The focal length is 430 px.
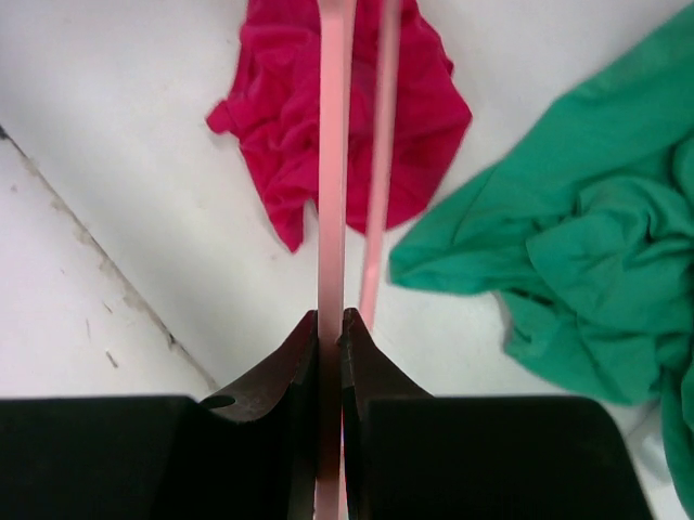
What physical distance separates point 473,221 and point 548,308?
9.0cm

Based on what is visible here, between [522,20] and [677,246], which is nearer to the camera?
[677,246]

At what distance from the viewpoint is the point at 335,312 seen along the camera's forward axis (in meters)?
0.122

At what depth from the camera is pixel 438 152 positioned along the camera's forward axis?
14.02 inches

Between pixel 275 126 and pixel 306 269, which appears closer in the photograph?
pixel 275 126

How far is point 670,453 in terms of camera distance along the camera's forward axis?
11.52 inches

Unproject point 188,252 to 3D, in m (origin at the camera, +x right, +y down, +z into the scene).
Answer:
(-0.145, -0.009, 0.386)

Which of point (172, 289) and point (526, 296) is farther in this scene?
point (172, 289)

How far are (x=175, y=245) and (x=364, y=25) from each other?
0.805ft

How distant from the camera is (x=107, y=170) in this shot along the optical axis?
1.309ft

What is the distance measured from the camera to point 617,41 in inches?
14.23

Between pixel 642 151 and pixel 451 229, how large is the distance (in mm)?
165

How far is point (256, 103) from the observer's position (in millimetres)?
333

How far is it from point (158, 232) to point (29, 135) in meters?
0.166

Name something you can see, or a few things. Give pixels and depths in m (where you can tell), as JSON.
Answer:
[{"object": "table", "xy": [434, 352], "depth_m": 0.361}, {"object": "hanger", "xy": [334, 163]}, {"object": "t-shirt", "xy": [284, 120], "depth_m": 0.318}]

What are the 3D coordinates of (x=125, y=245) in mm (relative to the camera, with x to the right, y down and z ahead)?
(-206, -16, 392)

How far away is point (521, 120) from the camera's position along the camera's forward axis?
1.198 feet

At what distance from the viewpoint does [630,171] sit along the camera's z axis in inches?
13.58
